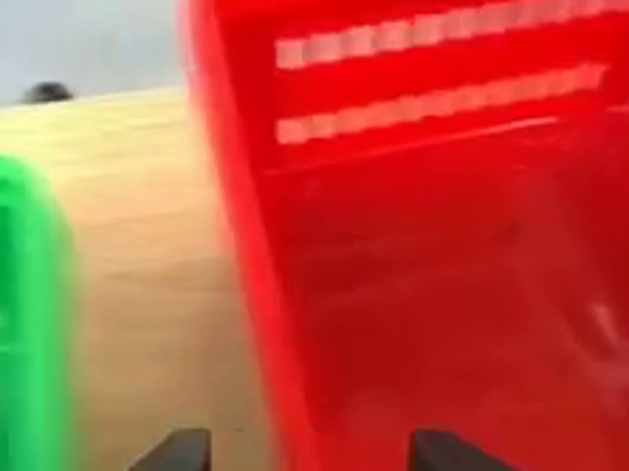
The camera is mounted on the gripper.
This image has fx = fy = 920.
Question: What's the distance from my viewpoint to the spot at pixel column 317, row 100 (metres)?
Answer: 0.206m

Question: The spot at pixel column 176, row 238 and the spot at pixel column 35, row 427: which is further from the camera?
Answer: the spot at pixel column 176, row 238

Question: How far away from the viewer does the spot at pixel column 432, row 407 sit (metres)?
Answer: 0.205m

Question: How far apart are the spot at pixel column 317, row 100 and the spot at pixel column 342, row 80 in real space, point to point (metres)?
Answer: 0.008m

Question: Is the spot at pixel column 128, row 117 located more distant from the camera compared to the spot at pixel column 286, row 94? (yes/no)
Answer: yes

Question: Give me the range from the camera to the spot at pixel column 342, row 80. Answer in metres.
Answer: 0.202m

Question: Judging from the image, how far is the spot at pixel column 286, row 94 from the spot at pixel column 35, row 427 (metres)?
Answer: 0.096m

